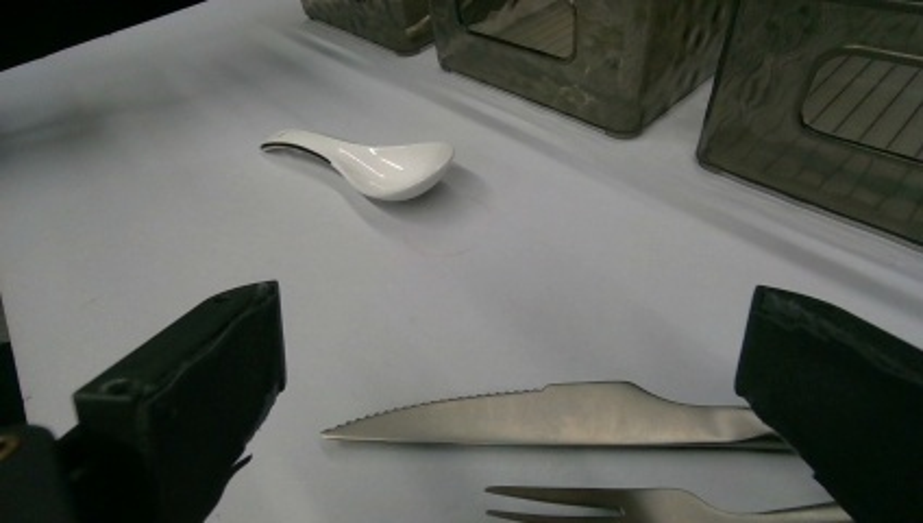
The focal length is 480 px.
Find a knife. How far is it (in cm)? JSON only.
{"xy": [597, 412], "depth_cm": 14.3}
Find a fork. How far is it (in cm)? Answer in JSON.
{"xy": [623, 500], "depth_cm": 12.6}
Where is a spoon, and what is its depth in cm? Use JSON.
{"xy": [392, 173], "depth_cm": 22.2}
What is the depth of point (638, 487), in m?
0.128
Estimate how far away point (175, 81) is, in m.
0.366
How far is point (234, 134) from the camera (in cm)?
29.6
